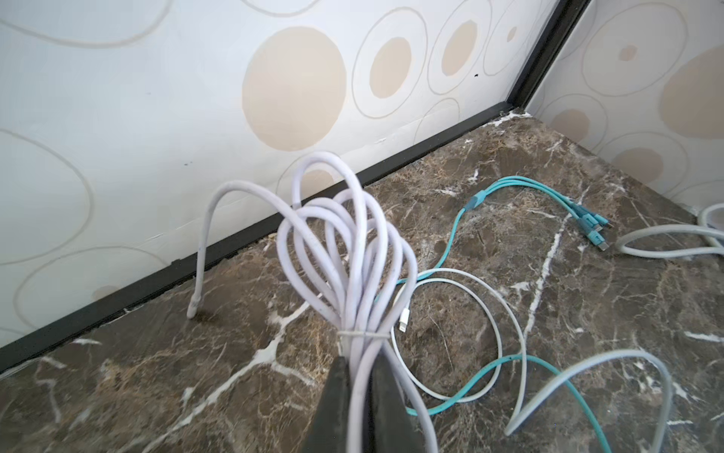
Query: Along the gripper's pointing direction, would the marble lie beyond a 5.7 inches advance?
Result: no
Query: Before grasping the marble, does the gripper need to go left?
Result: yes
